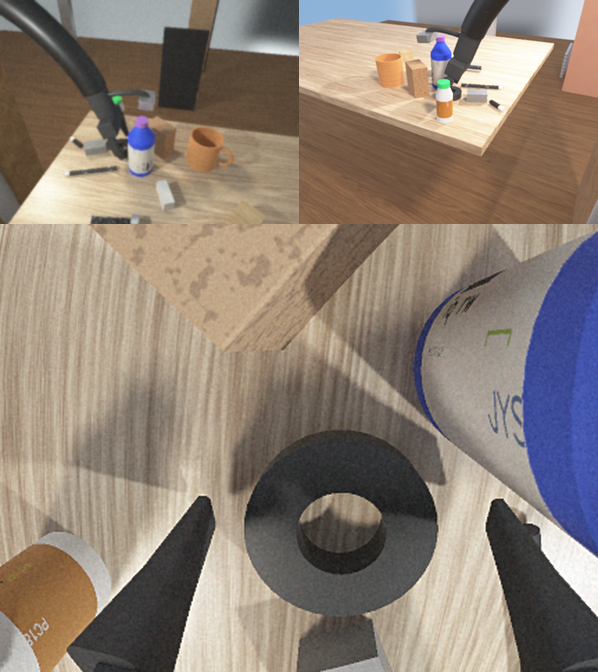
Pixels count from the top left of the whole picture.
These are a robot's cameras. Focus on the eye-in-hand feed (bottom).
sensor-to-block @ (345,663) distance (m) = 0.164
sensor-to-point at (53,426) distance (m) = 0.179
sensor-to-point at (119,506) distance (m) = 0.184
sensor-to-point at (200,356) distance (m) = 0.168
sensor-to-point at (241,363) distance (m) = 0.167
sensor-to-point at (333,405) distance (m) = 0.168
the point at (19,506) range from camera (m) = 0.189
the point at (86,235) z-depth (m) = 0.161
